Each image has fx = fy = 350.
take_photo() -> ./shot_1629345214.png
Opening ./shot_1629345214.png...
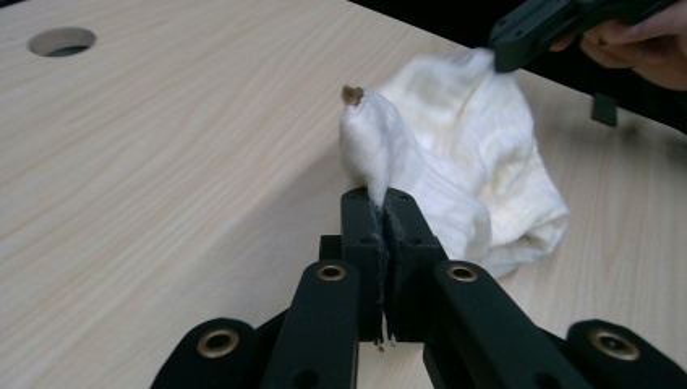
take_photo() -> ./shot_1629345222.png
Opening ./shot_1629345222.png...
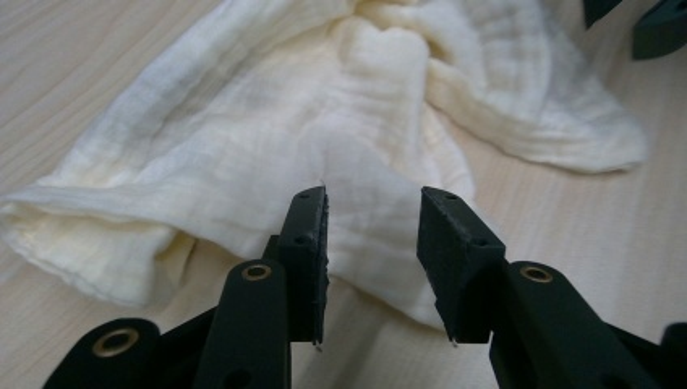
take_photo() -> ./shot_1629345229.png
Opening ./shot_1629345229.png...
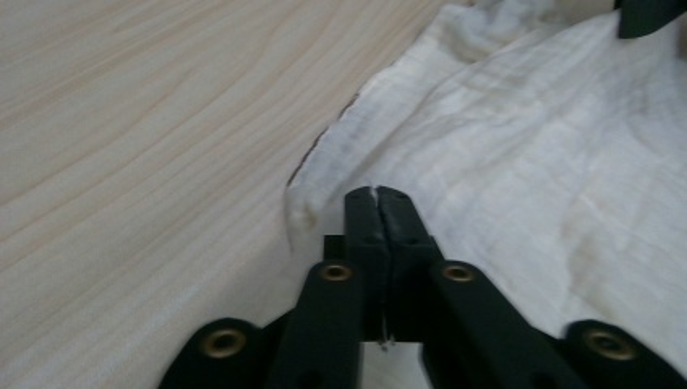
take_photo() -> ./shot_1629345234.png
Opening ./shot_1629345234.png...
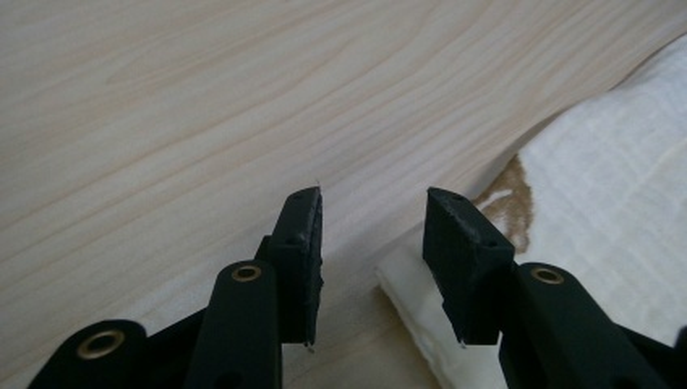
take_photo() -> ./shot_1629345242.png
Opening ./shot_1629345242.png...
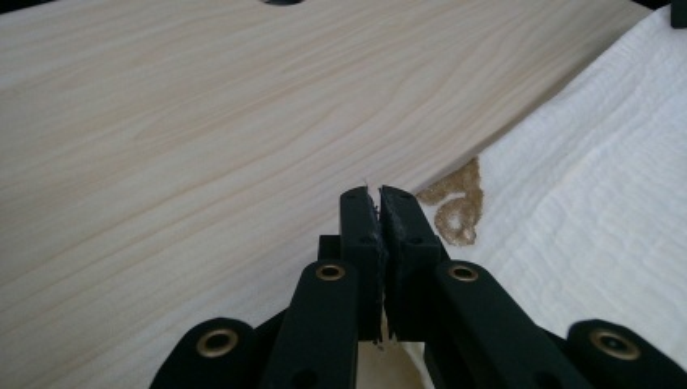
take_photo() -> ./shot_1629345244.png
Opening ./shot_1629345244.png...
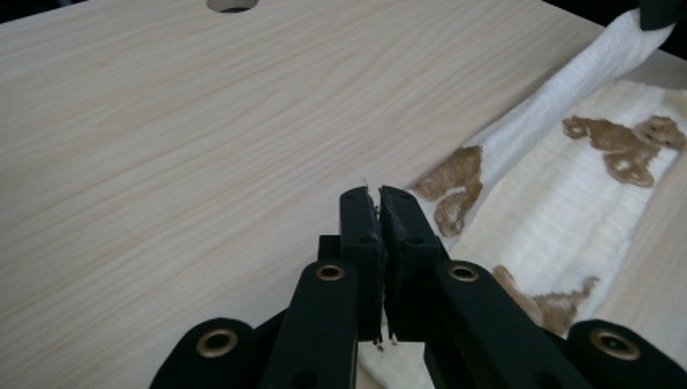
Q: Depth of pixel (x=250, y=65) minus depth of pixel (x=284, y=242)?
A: 9.3 cm.
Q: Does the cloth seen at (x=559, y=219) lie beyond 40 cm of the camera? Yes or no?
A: No.
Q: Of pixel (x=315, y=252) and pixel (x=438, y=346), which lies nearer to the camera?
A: Pixel (x=438, y=346).
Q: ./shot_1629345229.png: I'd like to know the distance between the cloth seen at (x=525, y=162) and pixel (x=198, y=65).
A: 16.2 cm.
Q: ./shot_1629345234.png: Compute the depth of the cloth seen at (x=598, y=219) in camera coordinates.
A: 13.2 cm.
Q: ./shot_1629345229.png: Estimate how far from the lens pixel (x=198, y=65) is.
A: 17.6 cm.
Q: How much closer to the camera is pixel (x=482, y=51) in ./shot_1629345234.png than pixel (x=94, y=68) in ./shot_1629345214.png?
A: 10.7 cm.
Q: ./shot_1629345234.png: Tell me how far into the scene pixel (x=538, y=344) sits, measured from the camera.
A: 5.6 cm.
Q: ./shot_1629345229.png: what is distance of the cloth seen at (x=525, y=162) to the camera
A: 15.3 cm.
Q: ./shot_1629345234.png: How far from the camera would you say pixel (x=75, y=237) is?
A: 12.8 cm.
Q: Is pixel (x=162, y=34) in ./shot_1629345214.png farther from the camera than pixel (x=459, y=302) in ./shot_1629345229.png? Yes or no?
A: Yes.
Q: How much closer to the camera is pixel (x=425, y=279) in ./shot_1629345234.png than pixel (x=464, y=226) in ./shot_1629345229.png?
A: 2.8 cm.
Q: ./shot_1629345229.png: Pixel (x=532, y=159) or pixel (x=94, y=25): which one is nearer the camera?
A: Pixel (x=532, y=159).
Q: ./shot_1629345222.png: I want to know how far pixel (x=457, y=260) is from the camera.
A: 7.5 cm.
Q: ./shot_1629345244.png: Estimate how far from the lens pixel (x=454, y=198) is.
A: 20.3 cm.
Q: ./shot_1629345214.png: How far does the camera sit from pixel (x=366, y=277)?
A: 8.1 cm.
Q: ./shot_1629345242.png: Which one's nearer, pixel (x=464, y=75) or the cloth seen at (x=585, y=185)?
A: The cloth seen at (x=585, y=185).
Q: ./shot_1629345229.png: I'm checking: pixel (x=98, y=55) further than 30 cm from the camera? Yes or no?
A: No.
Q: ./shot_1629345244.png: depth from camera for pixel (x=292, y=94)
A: 25.9 cm.
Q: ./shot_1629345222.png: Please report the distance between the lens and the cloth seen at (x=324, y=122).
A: 15.5 cm.
